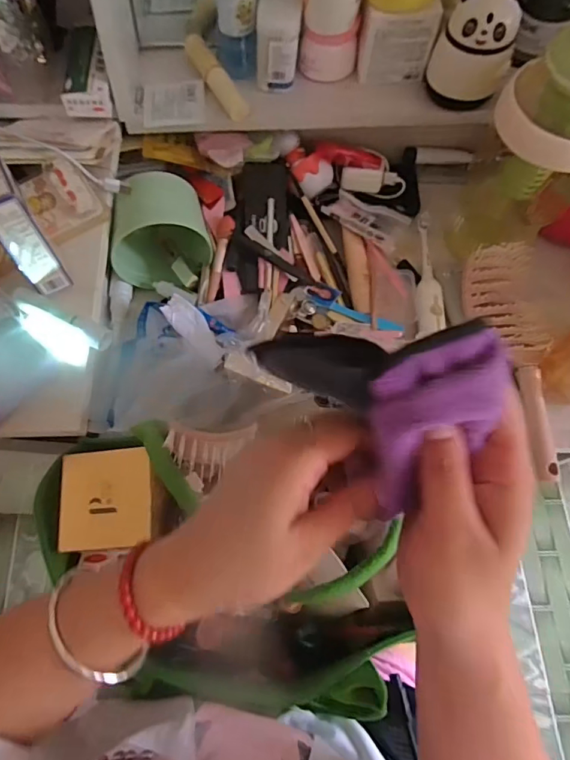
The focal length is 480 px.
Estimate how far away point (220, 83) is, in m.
0.505
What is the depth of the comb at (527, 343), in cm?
47.9
